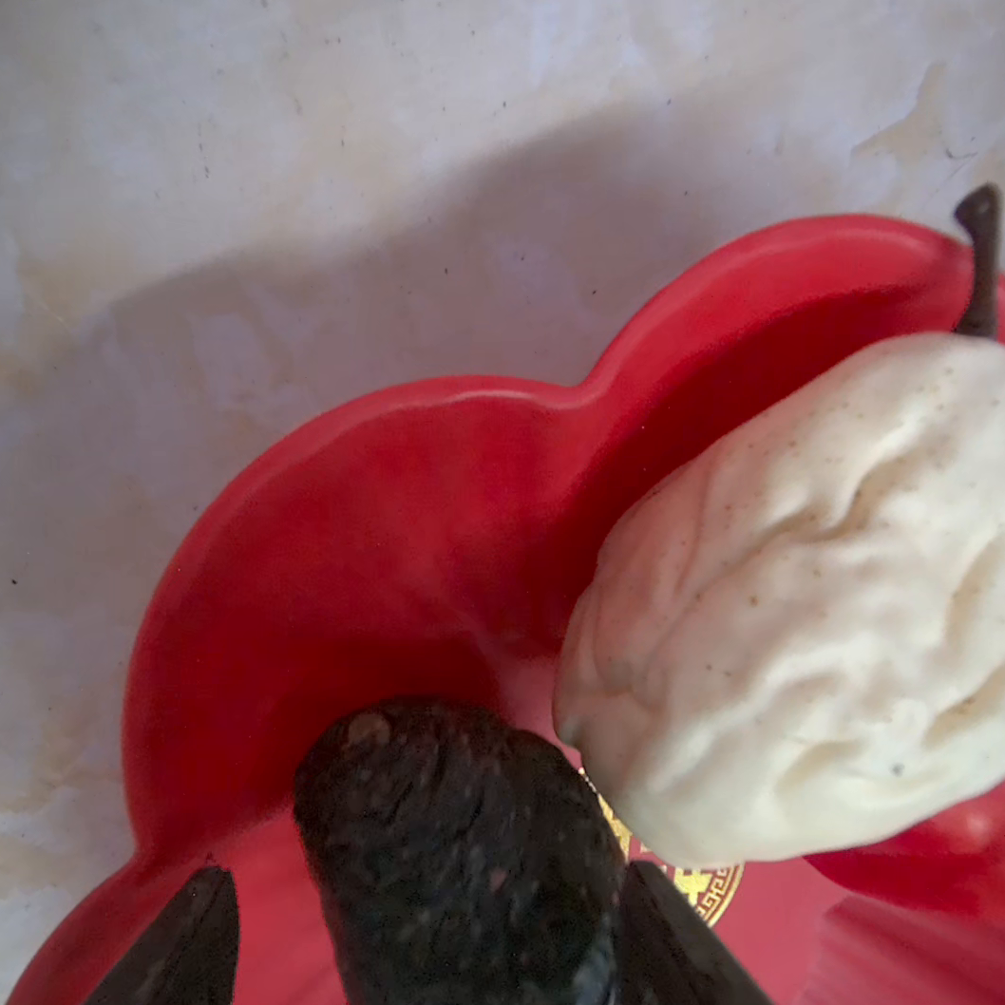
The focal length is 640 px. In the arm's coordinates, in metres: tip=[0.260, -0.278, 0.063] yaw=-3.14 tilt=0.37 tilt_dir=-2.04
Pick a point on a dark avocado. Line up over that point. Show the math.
Dark avocado: at (456, 837)
Going straight down, the gripper lands at: (417, 906)
Error right in the picture ≈ 0.007 m
Error up in the picture ≈ 0.009 m
Picture right, in the arm's axes = (cos(yaw), sin(yaw)) = (cos(-3.14), sin(-3.14)) = (-1.000, -0.002)
Picture up, in the arm's axes = (-sin(yaw), cos(yaw)) = (0.002, -1.000)
Move = error right * picture right + error up * picture up = 0.007 * (-1.000, -0.002) + 0.009 * (0.002, -1.000) = (-0.007, -0.009) m
New position = tip + move = (0.260, -0.278) + (-0.007, -0.009) = (0.253, -0.287) m
Distance to move = sqrt((-0.007)^2 + (-0.009)^2) = 0.011 m
Lined up to begin with (within 0.02 m)? 0.011 < 0.02, so yes
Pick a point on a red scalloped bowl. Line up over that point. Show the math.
Red scalloped bowl: at (387, 563)
Going straight down, the gripper lands at: (417, 906)
Error right in the picture ≈ -0.001 m
Error up in the picture ≈ 0.046 m
Picture right, in the arm's axes = (cos(yaw), sin(yaw)) = (cos(-3.14), sin(-3.14)) = (-1.000, -0.002)
Picture up, in the arm's axes = (-sin(yaw), cos(yaw)) = (0.002, -1.000)
Move = error right * picture right + error up * picture up = -0.001 * (-1.000, -0.002) + 0.046 * (0.002, -1.000) = (0.001, -0.046) m
New position = tip + move = (0.260, -0.278) + (0.001, -0.046) = (0.261, -0.324) m
Distance to move = sqrt(0.001^2 + (-0.046)^2) = 0.046 m
Lined up to begin with (within 0.02 m)? 0.046 >= 0.02, so no
